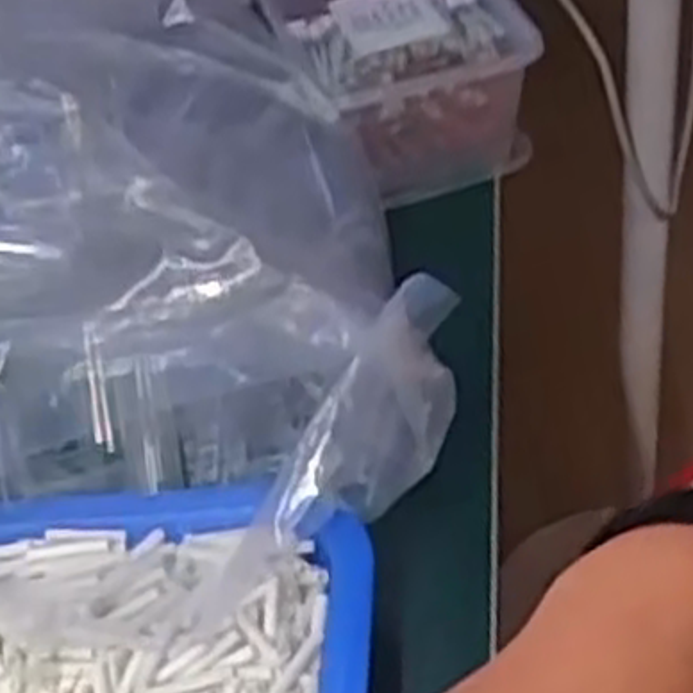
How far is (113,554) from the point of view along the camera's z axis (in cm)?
48.6

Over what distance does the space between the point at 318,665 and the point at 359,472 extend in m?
0.086

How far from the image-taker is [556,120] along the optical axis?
1020 millimetres

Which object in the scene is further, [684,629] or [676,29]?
[676,29]

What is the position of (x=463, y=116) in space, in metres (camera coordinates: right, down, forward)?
(0.059, -0.114, 0.688)

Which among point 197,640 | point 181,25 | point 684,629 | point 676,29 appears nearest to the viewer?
point 684,629

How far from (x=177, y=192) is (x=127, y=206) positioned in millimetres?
20

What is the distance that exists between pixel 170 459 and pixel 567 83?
0.582 metres

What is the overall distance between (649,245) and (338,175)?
52.7cm

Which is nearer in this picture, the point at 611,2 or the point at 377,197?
the point at 377,197

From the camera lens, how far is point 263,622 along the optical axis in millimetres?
450

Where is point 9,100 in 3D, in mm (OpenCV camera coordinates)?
(-128, -92, 535)

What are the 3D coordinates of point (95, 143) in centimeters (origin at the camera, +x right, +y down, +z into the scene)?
(-9.6, -7.6, 53.3)

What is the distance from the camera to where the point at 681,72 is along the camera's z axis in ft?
3.367

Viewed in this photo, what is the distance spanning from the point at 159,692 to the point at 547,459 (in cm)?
92.2

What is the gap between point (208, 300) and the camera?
1.662 feet

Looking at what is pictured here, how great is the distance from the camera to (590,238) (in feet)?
3.813

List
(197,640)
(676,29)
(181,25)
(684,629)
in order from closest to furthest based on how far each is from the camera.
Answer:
1. (684,629)
2. (197,640)
3. (181,25)
4. (676,29)

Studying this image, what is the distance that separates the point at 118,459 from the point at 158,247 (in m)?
0.082

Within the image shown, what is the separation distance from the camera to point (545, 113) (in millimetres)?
1006

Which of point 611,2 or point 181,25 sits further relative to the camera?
point 611,2

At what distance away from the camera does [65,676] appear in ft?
1.433

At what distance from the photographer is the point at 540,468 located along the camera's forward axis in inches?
51.74
